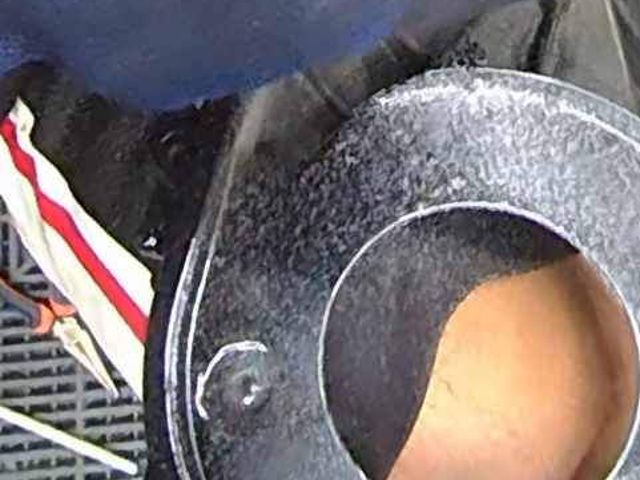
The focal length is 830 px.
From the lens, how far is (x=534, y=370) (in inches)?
8.62

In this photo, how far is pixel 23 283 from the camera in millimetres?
651

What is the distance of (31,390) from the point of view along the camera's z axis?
649 mm

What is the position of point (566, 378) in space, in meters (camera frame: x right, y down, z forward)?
(0.064, 0.035, 0.220)

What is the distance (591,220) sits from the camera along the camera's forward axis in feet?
0.639

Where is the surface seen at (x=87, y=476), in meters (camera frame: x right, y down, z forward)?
(-0.168, 0.169, 0.641)

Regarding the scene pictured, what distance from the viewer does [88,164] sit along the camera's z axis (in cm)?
25.8

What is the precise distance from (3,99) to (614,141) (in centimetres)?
20.1

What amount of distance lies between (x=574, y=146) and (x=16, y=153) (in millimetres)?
190

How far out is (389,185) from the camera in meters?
0.197

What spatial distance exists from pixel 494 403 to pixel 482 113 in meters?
0.073

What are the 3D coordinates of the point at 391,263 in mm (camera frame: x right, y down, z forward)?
(19, 6, 221)

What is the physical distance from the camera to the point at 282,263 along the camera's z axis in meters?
0.193

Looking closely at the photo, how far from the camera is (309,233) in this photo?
195 millimetres

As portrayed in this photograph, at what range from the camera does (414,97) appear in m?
0.201
